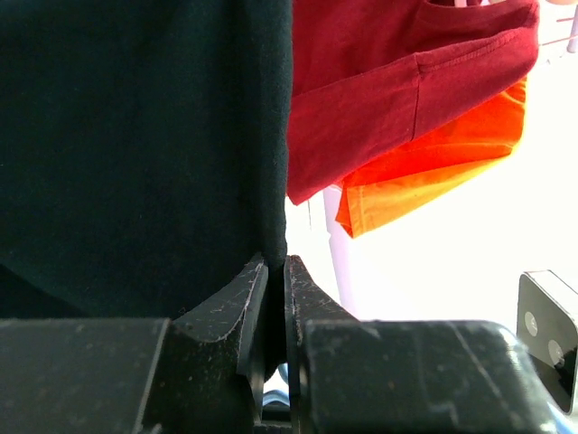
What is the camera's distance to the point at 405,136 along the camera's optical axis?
39.4cm

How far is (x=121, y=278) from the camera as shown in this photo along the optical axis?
16.8 centimetres

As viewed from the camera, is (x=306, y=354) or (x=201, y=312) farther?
(x=201, y=312)

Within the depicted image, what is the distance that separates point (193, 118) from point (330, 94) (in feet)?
0.816

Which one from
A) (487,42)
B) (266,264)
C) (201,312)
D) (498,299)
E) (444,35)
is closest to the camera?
(201,312)

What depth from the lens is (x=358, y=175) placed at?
465 mm

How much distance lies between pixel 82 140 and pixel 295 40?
0.390 metres

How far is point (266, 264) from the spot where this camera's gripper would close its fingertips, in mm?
21

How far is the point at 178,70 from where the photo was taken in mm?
163

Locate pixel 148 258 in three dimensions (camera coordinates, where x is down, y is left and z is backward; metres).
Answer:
(0.017, 0.069, -0.169)

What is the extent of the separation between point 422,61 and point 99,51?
28.8cm

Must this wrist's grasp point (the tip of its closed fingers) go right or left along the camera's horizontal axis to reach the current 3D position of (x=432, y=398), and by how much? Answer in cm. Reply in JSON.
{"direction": "right", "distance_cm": 1.8}

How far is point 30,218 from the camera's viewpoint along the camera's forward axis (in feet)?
0.548

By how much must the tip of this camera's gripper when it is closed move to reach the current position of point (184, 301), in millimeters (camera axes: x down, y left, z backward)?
(21, 45, -17)

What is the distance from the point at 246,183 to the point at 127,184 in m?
0.059

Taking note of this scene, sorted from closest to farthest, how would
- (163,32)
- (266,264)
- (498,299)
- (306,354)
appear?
(306,354) < (266,264) < (163,32) < (498,299)

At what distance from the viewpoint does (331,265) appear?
79.4 centimetres

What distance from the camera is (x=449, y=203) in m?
0.737

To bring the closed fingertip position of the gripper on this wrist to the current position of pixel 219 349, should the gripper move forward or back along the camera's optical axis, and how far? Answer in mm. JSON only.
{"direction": "back", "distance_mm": 106}

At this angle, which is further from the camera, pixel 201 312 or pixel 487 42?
pixel 487 42

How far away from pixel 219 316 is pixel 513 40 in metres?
0.397

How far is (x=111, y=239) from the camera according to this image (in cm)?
17.0

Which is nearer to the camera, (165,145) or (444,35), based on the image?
(165,145)

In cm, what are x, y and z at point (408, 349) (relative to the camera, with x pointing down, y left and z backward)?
(1.2, -1.1, -3.2)

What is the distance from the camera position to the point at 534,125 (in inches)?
26.63

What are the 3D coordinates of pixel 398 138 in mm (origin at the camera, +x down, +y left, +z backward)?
(-93, -120, -395)
